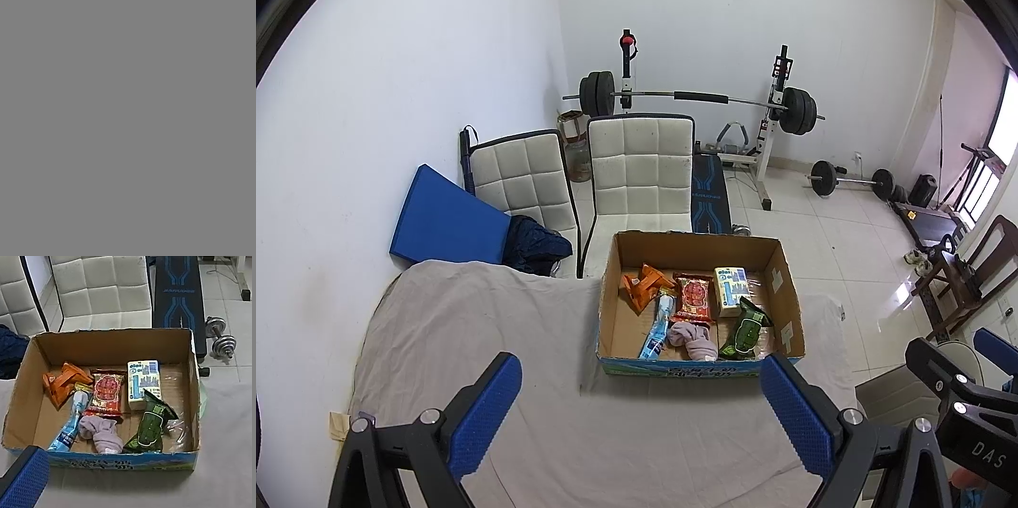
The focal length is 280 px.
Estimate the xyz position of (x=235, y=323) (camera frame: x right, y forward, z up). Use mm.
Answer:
(589, 1431, 320)

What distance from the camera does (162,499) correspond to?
360 mm

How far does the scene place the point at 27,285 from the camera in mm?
896

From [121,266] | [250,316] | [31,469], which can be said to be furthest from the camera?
[250,316]

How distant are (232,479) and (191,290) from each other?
1.213m

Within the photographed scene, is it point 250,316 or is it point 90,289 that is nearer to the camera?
point 90,289

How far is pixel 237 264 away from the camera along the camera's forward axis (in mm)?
1606

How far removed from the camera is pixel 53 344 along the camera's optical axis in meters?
0.520

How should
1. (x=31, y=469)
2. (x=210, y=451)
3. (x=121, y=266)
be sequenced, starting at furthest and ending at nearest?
(x=121, y=266), (x=210, y=451), (x=31, y=469)

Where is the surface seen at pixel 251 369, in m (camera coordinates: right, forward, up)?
(0.586, 1.236, 0.055)

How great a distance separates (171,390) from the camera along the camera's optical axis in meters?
0.466

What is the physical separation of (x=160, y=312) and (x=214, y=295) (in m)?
0.488

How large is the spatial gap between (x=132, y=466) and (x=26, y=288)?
76.8 cm

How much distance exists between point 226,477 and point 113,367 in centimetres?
28.4

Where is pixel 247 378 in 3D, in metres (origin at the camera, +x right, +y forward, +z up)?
(0.552, 1.212, 0.011)

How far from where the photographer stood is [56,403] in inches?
19.46

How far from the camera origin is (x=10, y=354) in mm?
898

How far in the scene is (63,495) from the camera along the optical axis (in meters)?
0.382

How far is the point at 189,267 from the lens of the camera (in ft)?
4.941

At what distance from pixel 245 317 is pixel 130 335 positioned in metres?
1.200

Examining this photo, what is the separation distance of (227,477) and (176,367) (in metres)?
0.216

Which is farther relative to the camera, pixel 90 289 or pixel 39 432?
pixel 90 289

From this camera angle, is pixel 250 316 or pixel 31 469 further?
pixel 250 316
